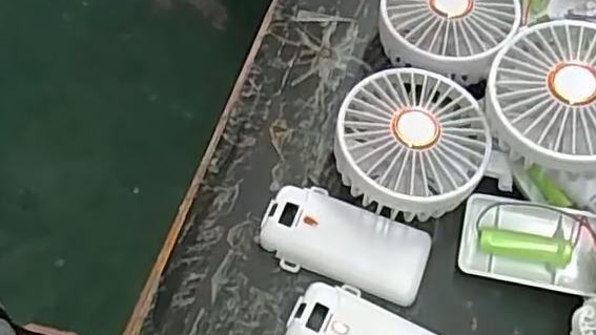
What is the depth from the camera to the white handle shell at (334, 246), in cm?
38.8
